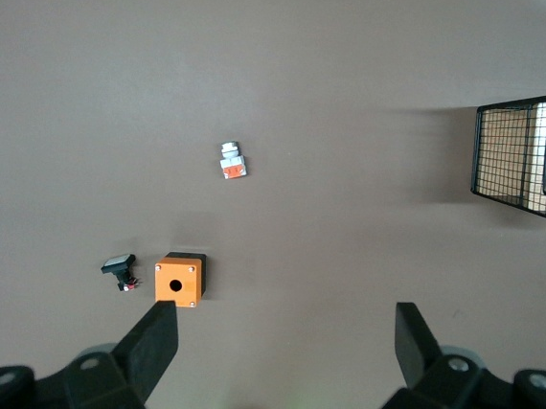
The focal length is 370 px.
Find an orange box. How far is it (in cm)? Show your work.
Position in the image: (182, 270)
Opposite edges: (155, 280), (205, 280)
Size in the image = 205 - 155 = 50 px
Real size ≈ 8.4 cm
Depth = focal length · real size / size in the image = 370 · 8.4 / 50 = 62.2 cm
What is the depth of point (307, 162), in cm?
67.5
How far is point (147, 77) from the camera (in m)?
0.652
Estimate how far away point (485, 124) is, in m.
0.655
